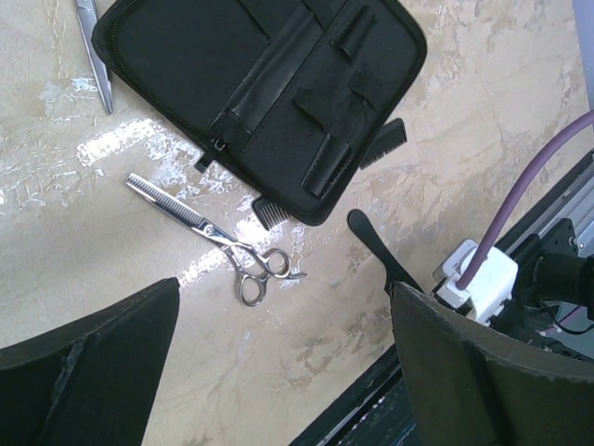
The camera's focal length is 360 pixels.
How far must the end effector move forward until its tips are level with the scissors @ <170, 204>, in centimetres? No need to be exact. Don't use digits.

Eleven centimetres.

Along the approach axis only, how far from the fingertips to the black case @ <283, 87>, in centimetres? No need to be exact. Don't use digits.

Twenty centimetres.

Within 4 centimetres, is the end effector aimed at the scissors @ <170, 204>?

No.

